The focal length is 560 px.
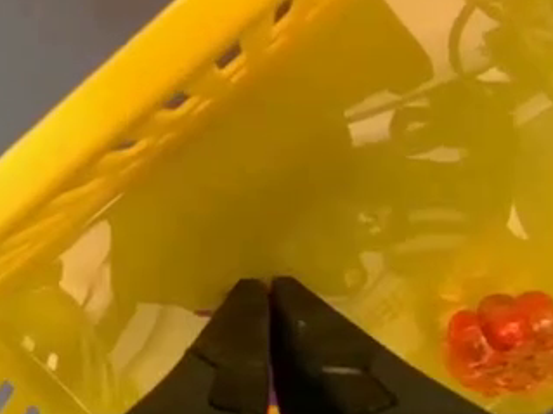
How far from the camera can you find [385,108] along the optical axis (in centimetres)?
9.9

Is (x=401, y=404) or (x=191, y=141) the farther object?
(x=191, y=141)

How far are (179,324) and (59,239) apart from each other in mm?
27

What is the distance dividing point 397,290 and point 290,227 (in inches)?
0.96

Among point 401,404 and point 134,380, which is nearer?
point 401,404

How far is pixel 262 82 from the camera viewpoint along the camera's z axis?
0.095 m

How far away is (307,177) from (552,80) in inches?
1.76

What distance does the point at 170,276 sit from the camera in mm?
102

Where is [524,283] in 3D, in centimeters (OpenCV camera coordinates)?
(4.6, 1.5, 11.2)

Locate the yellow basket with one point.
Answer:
[179,99]

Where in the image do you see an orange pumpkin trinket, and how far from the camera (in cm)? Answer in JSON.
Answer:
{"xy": [510, 342], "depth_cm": 10.9}

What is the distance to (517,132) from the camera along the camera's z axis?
0.104 metres

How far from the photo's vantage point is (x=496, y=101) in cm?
10.2

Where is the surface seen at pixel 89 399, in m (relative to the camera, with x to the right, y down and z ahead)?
(-0.037, 0.038, 0.107)

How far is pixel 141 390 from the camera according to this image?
0.107 metres

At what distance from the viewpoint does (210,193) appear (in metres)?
0.098

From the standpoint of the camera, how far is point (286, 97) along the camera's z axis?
96mm

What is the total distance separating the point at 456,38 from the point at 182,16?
70mm
